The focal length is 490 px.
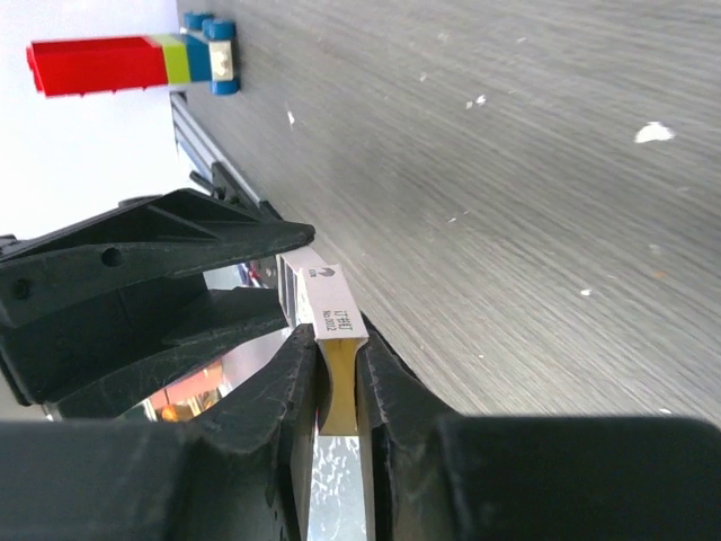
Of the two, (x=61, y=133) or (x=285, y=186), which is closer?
(x=285, y=186)

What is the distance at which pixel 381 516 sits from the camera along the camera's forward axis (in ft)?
0.216

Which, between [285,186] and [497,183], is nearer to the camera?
[497,183]

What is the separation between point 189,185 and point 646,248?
28.62 inches

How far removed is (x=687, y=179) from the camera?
0.150m

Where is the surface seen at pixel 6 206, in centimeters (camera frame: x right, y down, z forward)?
(-50.5, -9.1, 67.4)

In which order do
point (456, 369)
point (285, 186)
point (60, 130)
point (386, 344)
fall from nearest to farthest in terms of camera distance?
point (456, 369)
point (386, 344)
point (285, 186)
point (60, 130)

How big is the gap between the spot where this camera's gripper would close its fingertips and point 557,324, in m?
0.107

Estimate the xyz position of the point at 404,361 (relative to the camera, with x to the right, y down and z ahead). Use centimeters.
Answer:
(2.9, 6.0, 32.5)

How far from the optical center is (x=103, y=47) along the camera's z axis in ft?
1.284

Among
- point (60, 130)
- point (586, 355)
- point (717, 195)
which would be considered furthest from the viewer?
point (60, 130)

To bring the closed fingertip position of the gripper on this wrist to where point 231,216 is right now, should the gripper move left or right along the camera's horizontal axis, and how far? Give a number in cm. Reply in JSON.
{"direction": "left", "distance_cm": 5.4}

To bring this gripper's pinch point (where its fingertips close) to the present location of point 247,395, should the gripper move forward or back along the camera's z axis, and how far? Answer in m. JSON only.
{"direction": "back", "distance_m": 0.061}

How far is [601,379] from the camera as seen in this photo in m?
0.196

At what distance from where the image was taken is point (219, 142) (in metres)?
0.566

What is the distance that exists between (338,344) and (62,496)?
0.315ft

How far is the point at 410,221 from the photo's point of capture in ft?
0.918

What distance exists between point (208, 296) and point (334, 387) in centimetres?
14.2

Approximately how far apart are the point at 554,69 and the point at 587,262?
0.072m

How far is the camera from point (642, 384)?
0.180 metres

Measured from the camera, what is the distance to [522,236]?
0.212m

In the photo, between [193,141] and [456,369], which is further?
[193,141]

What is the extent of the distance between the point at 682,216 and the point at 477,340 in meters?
0.122

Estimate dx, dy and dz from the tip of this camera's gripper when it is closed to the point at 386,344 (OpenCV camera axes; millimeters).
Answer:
(25, 31, 188)

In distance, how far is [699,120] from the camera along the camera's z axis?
0.143 meters

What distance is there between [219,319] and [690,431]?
20.8 centimetres

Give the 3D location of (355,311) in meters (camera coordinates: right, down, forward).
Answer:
(-0.002, 0.012, 0.139)
